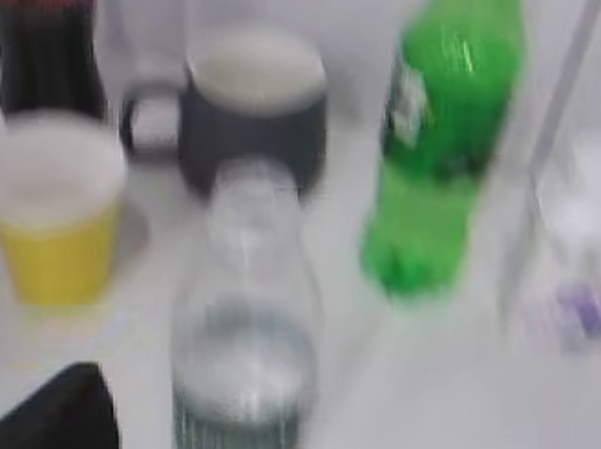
**Question:** What's the along-axis gap between the gripper tips and the bottle at [461, 55] (millimetres)? Roughly is fine.
**Answer:** About 287 millimeters along the axis.

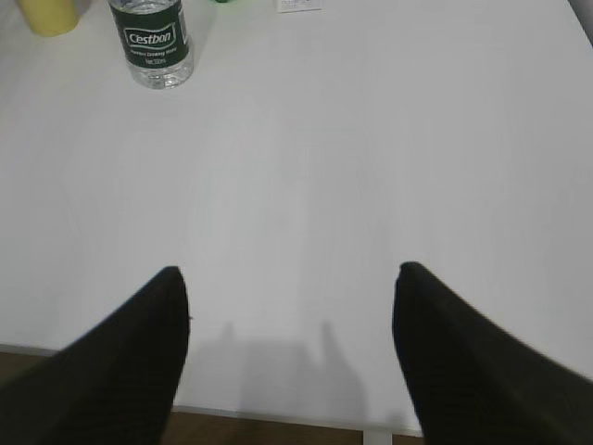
**Question:** What's the along-axis gap between the gripper tips and the bottle at [151, 25] (millimetres)? Roughly is fine.
**Answer:** About 298 millimeters along the axis.

